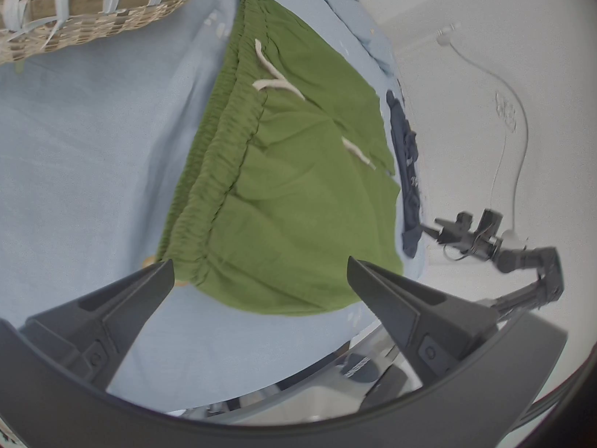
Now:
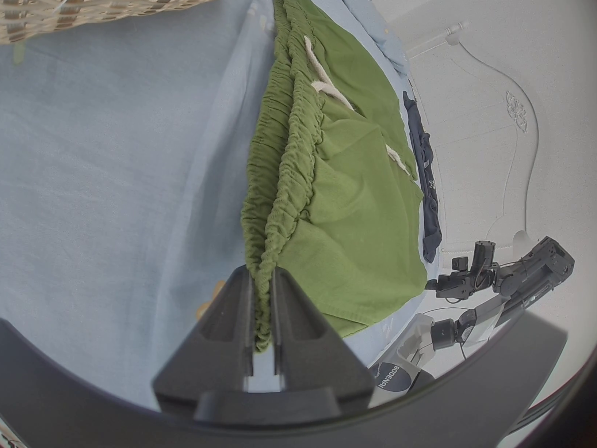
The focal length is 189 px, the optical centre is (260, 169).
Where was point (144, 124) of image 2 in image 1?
[108, 117]
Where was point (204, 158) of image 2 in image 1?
[152, 142]
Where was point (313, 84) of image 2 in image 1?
[256, 84]
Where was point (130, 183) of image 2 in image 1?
[96, 159]
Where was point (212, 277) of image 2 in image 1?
[153, 235]
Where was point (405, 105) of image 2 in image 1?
[388, 103]
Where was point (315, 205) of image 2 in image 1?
[241, 184]
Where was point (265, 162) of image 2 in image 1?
[197, 145]
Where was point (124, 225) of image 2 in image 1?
[89, 188]
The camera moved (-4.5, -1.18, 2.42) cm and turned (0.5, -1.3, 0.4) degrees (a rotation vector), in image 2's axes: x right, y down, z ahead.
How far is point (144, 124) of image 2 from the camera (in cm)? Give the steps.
Same point in image 1: (108, 117)
Lens distortion: too large to triangulate
Depth by eye ≈ 8.8 cm
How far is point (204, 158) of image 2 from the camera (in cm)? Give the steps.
Same point in image 1: (152, 142)
Lens distortion: too large to triangulate
Depth by eye ≈ 10.5 cm
